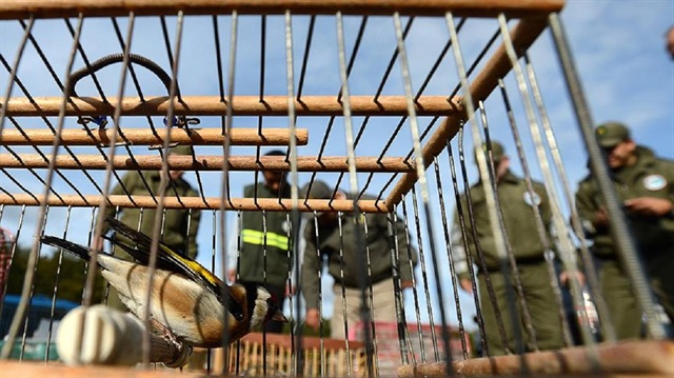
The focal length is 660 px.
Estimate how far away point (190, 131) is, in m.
0.500
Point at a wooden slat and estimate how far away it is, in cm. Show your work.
Pixel: (477, 95)
Opposite edges: (389, 202), (538, 19)
Size in pixels = sqrt((538 - 389)^2 + (202 - 19)^2) = 236 px
True size ≈ 14.7 cm
Distance from the camera = focal length * true size / size in pixels = 660 * 14.7 / 236 = 41.1 cm
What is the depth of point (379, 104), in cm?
44.1
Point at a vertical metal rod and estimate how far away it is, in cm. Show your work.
Pixel: (224, 178)
Opposite edges: (224, 371), (234, 11)
Size in pixels = sqrt((234 - 224)^2 + (371 - 11)^2) = 360 px
True size ≈ 17.7 cm
Distance from the camera = focal length * true size / size in pixels = 660 * 17.7 / 360 = 32.5 cm
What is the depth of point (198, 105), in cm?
43.8
